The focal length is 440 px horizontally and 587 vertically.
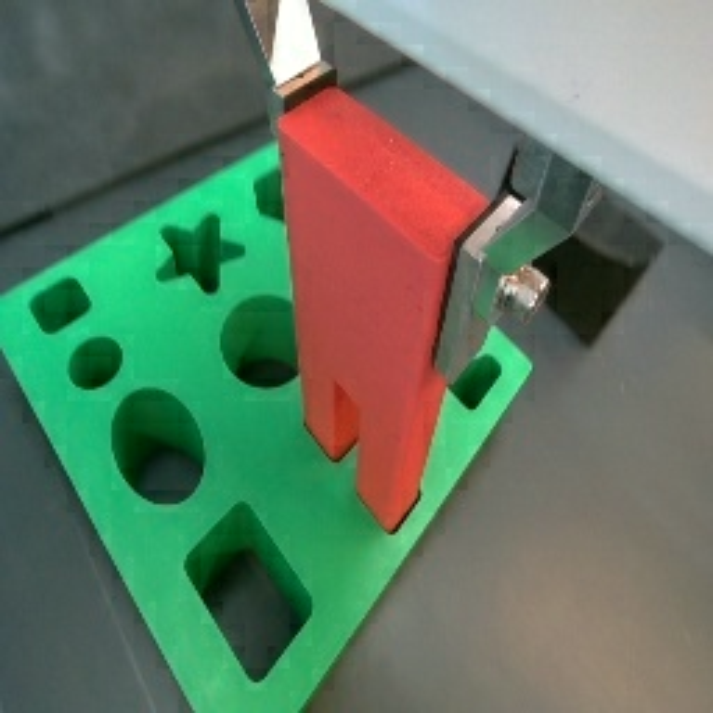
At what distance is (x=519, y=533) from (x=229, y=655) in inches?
7.42

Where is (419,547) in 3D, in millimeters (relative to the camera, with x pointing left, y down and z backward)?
(-43, 86, -265)

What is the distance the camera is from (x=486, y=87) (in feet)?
0.239

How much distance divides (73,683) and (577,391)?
35.2 cm

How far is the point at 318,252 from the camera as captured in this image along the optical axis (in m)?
0.144

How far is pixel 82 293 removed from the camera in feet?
0.811

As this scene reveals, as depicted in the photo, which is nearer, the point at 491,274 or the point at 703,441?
the point at 491,274

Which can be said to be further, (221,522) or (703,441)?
(703,441)

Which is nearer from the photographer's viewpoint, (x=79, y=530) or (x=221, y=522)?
(x=221, y=522)

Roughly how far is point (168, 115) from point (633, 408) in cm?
43.0

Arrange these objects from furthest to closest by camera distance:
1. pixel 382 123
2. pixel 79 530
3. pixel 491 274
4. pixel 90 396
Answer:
pixel 79 530
pixel 90 396
pixel 382 123
pixel 491 274

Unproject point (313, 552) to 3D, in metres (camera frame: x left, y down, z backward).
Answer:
(0.016, 0.066, -0.199)

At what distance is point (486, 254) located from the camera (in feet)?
0.337

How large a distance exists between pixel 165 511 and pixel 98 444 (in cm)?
4.3

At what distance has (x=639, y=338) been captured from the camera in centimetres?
37.7

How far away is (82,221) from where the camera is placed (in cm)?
34.4

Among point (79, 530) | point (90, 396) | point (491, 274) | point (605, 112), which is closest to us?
point (605, 112)

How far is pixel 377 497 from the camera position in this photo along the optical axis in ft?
0.650

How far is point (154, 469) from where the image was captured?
257 millimetres

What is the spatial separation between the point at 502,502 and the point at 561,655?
0.072m

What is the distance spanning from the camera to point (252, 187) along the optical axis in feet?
0.988

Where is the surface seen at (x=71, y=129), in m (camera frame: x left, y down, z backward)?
(0.220, -0.137, -0.342)
